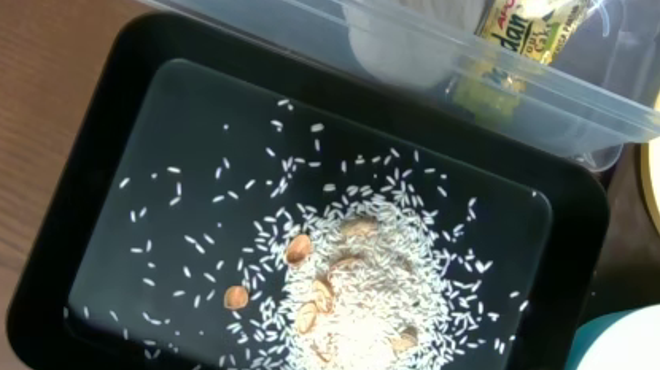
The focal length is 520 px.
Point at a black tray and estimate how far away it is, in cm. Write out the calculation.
Pixel: (193, 80)
Endpoints: (62, 178), (569, 347)
Size in the image = √((569 − 62)² + (347 − 178)²) = 534 px
Physical size ≈ 27.4 cm
Distance from the camera = focal length × physical size / size in the image = 520 × 27.4 / 534 = 26.7 cm
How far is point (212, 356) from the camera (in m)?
0.287
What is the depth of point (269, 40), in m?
0.284
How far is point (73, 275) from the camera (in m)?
0.281
